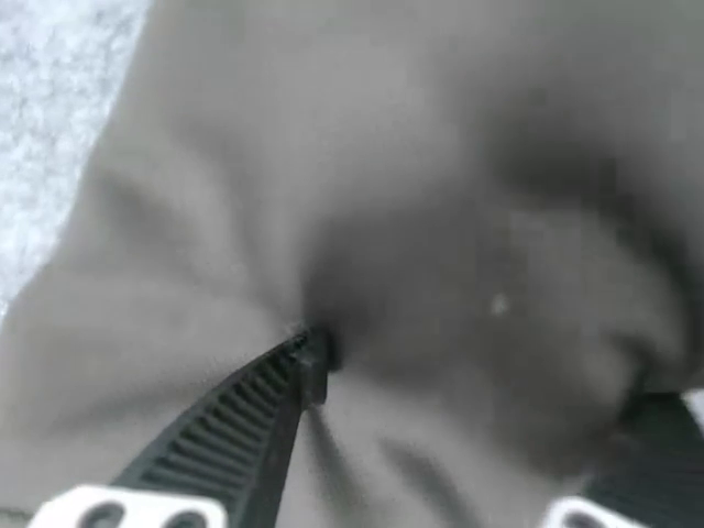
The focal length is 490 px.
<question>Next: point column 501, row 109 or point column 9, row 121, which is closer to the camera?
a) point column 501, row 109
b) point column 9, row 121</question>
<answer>a)</answer>
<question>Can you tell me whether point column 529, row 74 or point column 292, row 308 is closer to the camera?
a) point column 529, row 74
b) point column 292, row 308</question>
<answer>a)</answer>
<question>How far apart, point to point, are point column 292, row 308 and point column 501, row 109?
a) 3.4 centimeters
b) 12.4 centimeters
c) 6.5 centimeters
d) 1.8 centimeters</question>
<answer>c)</answer>
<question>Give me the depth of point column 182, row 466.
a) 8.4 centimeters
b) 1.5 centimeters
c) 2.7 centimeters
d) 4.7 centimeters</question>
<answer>a)</answer>
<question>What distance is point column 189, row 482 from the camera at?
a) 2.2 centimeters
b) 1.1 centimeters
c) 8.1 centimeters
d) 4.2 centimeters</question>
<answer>c)</answer>
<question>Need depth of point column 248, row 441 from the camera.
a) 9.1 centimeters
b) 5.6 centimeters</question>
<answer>a)</answer>
